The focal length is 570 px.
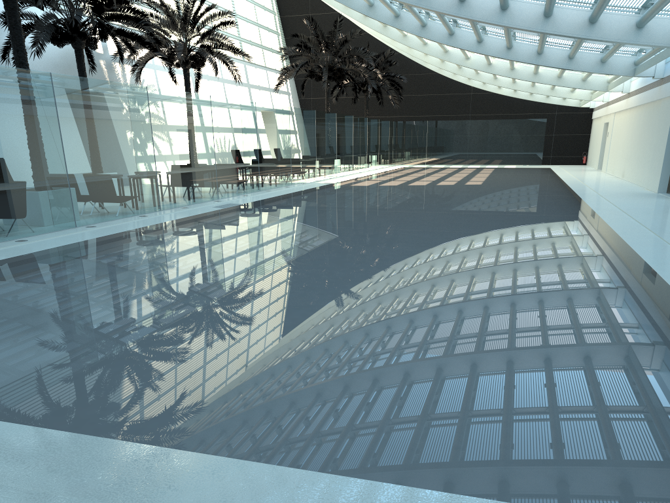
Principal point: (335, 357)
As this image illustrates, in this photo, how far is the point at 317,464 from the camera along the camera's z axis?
291 centimetres

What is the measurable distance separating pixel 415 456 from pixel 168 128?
12656mm

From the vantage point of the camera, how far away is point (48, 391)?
3.79 m

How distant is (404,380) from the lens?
3.92m

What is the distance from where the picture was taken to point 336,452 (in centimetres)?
302

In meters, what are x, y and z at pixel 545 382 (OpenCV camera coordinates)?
(1.42, 0.17, 3.86)

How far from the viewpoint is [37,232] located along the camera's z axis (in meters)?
9.95

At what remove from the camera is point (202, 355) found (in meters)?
4.39

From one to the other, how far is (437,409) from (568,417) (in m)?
0.77

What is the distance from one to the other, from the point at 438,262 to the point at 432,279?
103cm

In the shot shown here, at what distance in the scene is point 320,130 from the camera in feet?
76.5

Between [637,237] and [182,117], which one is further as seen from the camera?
[182,117]

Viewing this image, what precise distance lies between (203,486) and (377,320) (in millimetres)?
2884

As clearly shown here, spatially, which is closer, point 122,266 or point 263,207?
point 122,266

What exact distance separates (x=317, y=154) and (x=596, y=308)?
19.7m

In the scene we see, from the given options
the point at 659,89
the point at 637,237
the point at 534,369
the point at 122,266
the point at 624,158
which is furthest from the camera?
the point at 624,158

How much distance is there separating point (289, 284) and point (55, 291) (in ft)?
8.53

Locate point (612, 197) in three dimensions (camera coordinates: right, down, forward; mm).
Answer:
(7572, -4376, 15589)

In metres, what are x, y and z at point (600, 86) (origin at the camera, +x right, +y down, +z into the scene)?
(10.68, -10.89, 22.90)

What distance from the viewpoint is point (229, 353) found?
4445 millimetres

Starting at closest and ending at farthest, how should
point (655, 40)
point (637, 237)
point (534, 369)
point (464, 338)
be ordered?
point (534, 369), point (464, 338), point (637, 237), point (655, 40)

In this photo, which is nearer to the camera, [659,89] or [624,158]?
[659,89]

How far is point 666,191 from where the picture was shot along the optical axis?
16.6 meters
